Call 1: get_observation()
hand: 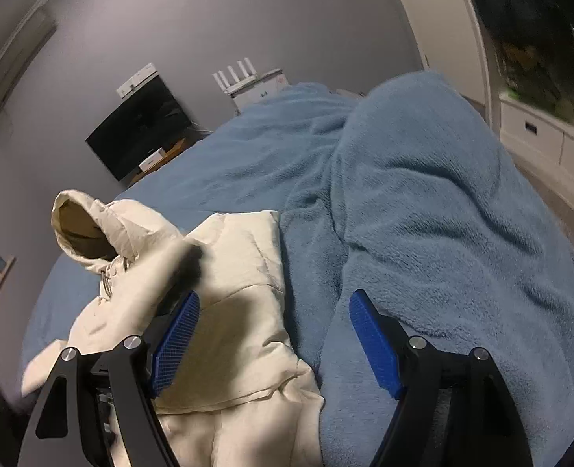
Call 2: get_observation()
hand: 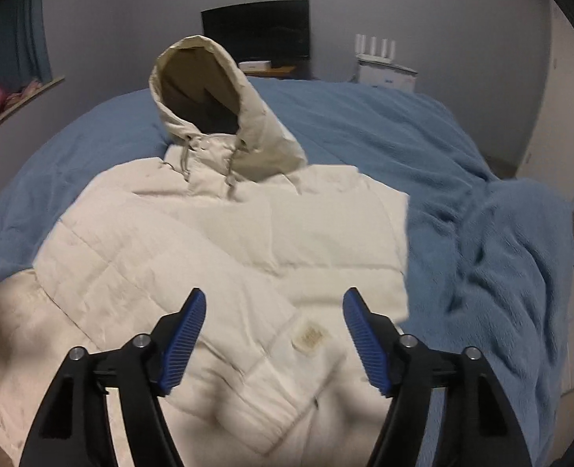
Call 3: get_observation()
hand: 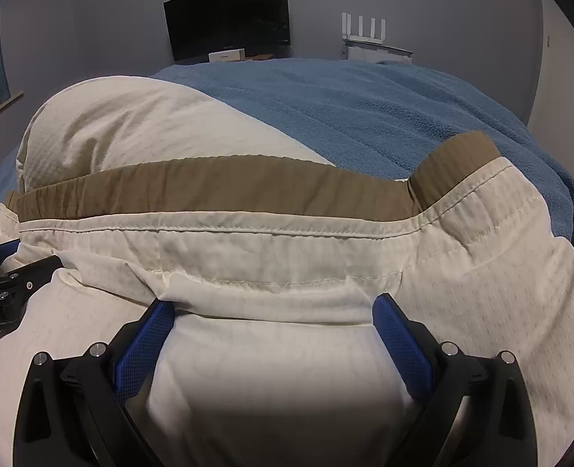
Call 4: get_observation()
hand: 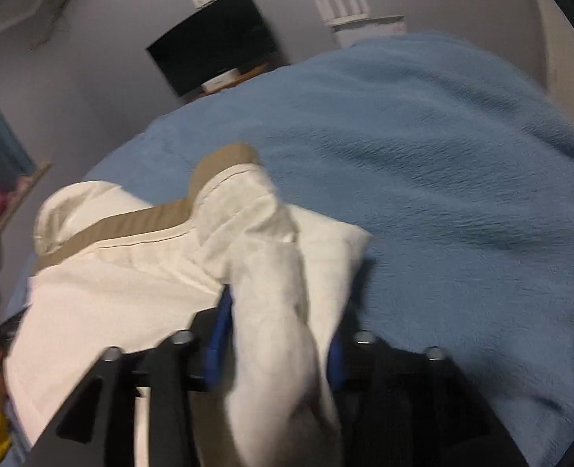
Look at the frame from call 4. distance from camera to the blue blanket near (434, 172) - 0.11 m.
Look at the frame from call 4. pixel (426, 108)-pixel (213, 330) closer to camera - Pixel (213, 330).
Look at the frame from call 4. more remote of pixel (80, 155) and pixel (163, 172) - Pixel (80, 155).
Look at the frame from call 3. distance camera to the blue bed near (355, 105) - 0.26 m.
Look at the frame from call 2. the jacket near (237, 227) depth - 0.27 m.
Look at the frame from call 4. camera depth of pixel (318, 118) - 0.20 m.
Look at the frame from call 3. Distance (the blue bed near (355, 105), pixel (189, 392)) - 0.31 m.
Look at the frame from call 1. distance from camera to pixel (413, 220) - 0.16 m.
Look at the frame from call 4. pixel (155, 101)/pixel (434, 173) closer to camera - Pixel (434, 173).
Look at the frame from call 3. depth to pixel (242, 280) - 0.12 m.
